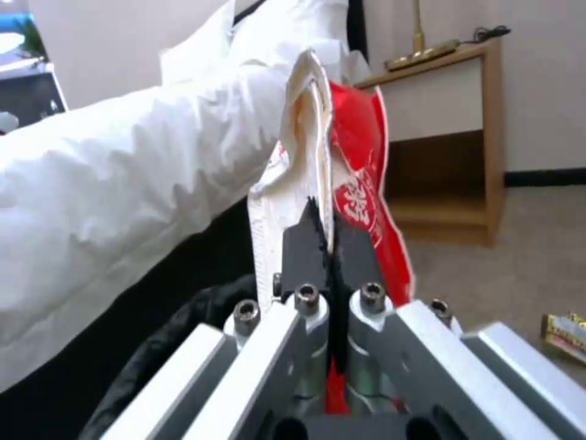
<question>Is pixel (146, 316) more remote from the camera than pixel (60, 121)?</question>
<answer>Yes</answer>
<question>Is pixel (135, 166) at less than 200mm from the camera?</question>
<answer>No</answer>
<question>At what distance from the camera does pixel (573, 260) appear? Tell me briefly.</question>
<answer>Depth: 769mm.</answer>
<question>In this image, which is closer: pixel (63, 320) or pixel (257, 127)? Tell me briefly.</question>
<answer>Pixel (63, 320), I think.</answer>
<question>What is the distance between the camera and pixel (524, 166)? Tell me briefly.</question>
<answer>Roughly 1103mm.</answer>
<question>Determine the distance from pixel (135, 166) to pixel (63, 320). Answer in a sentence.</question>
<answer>It comes to 205mm.</answer>
